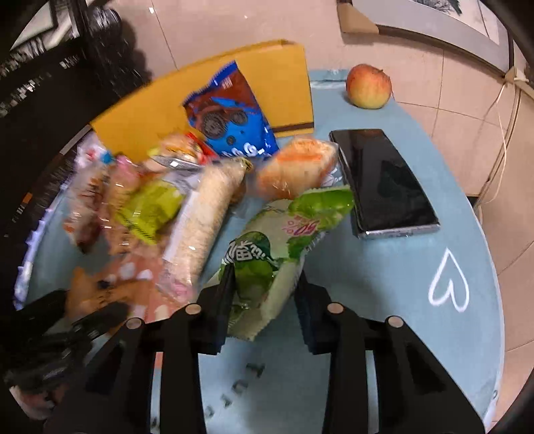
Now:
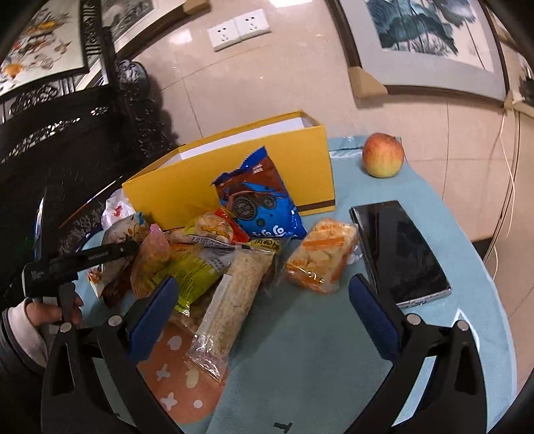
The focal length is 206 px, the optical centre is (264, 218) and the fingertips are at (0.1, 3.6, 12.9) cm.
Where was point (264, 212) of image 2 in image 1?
[234, 129]
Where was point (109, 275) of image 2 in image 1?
[83, 221]
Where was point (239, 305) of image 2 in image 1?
[207, 224]
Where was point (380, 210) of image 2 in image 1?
[364, 144]
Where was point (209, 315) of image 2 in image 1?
[175, 237]
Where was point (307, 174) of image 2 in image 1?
[283, 93]
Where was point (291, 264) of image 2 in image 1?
[263, 180]
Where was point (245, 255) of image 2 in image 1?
[212, 168]
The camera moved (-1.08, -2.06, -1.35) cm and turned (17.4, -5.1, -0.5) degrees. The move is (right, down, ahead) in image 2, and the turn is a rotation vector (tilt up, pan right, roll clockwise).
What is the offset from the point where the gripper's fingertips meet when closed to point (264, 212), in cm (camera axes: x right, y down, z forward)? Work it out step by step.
In image 1: (234, 129)
Lens distortion: too large to triangulate
Estimated depth ≈ 21.7 cm
Right of the camera = (x − centre x) × depth / focal length = (264 − 264) × 21.7 / 206 = 0.0 cm
Down from the camera = (y − centre y) × depth / focal length = (212 − 218) × 21.7 / 206 = -0.6 cm
Offset = (right, down, depth) − fingertips = (0.0, -0.6, 21.7) − (0.1, 3.6, 12.9) = (-0.1, -4.2, 8.8) cm
Is that point where the fingertips would close? no
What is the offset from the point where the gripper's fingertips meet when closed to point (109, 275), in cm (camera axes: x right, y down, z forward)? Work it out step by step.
In image 1: (83, 221)
Lens distortion: too large to triangulate
Estimated depth ≈ 22.0 cm
Right of the camera ≈ -21.8 cm
Down from the camera ≈ 8.0 cm
Offset = (right, down, depth) − fingertips = (-21.8, 8.0, 22.0) − (0.1, 3.6, 12.9) = (-21.9, 4.4, 9.1) cm
Is that point where the fingertips would close? no
